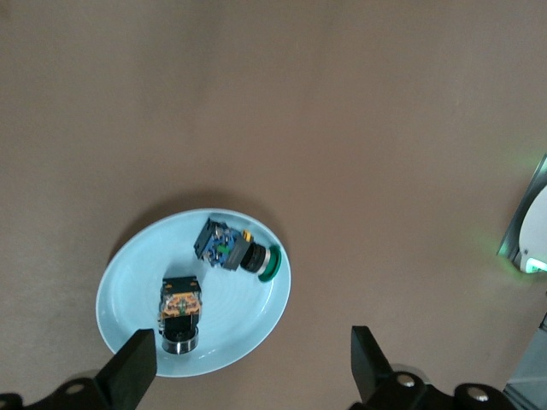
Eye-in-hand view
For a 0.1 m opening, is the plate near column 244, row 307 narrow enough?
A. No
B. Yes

A.

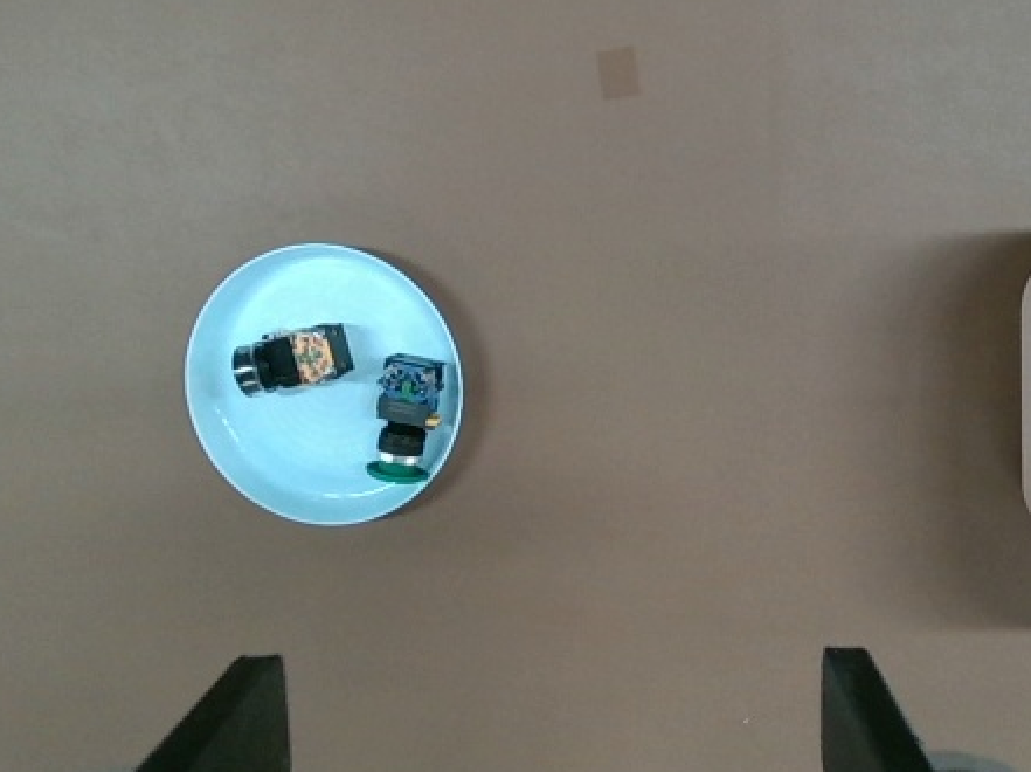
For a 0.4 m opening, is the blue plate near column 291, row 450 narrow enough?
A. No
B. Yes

B.

